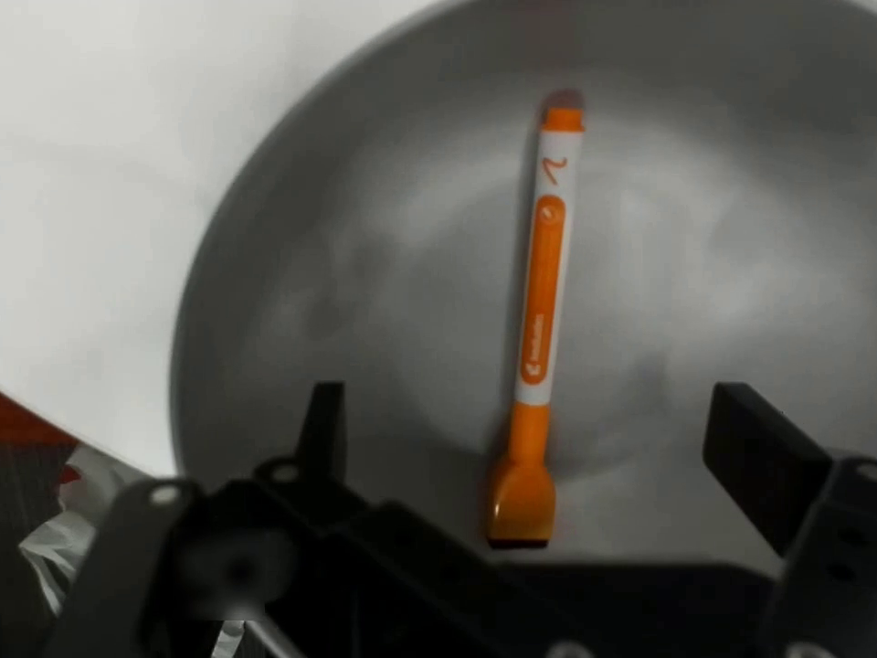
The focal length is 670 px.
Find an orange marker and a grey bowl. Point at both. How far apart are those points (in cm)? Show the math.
Orange marker: pixel (544, 283), depth ≈ 16.7 cm
Grey bowl: pixel (266, 302), depth ≈ 14.3 cm
Difference in the image plane ≈ 6.5 cm
Depth difference = 16.7 - 14.3 = 2.4 cm
Total distance = √(difference in the image plane² + depth difference²) = √(6.5² + 2.4²) = 6.9 cm
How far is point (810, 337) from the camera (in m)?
0.177
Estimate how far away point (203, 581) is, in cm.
10.9
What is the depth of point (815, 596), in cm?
7.8
